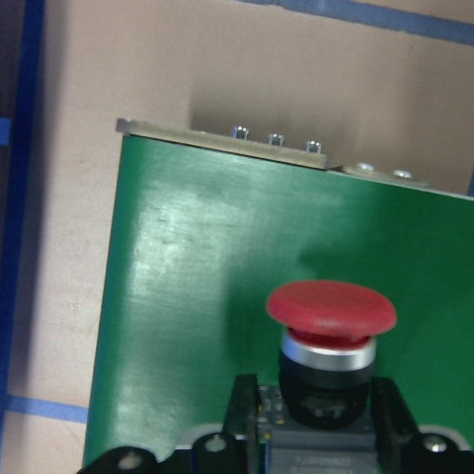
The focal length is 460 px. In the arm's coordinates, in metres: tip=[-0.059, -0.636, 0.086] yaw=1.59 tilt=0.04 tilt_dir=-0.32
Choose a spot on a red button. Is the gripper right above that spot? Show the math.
Red button: pixel (331, 307)
Where the gripper would land: (320, 402)
Offset right in the image ≈ 0.003 m
Offset up in the image ≈ 0.037 m
Image right, in the arm's axes = (cos(yaw), sin(yaw)) = (cos(1.59), sin(1.59)) = (-0.019, 1.000)
Image up, in the arm's axes = (-sin(yaw), cos(yaw)) = (-1.000, -0.019)
Move = offset right * image right + offset up * image up = 0.003 * (-0.019, 1.000) + 0.037 * (-1.000, -0.019) = (-0.037, 0.002) m
Goal = tip + move = (-0.059, -0.636) + (-0.037, 0.002) = (-0.096, -0.634) m
Distance to move = sqrt((-0.037)^2 + 0.002^2) = 0.037 m
Lined up (within 0.02 m)? 0.037 >= 0.02, so no
